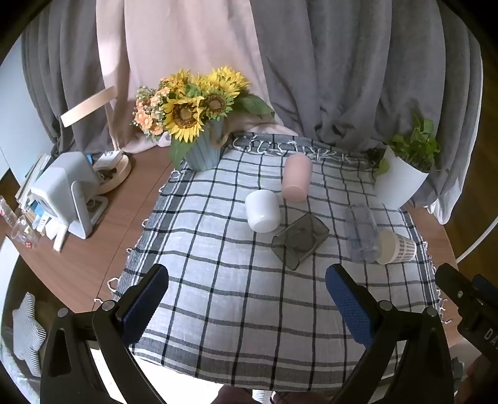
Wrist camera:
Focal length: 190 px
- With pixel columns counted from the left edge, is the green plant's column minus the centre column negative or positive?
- Positive
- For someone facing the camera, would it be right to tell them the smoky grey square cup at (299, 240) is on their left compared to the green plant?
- No
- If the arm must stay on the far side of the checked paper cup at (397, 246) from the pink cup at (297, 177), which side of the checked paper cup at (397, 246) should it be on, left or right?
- Right
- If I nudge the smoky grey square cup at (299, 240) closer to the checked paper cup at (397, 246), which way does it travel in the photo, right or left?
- Right
